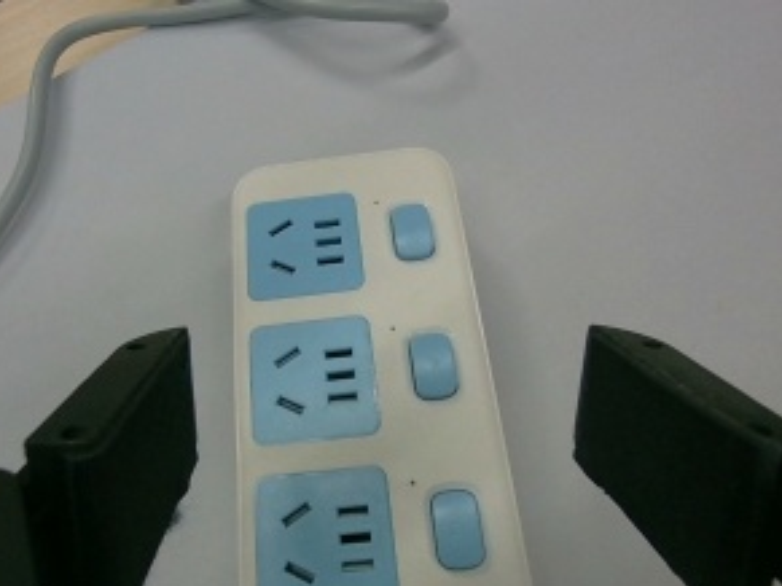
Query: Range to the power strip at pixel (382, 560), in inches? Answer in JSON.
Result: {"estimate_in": 5.6}
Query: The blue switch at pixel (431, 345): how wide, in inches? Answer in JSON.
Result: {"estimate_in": 0.5}
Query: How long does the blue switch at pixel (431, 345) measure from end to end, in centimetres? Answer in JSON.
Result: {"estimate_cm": 1.8}
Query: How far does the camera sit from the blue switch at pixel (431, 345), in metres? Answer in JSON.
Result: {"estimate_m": 0.161}
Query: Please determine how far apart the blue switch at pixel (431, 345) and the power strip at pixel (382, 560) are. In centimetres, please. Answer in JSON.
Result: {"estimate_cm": 5.7}
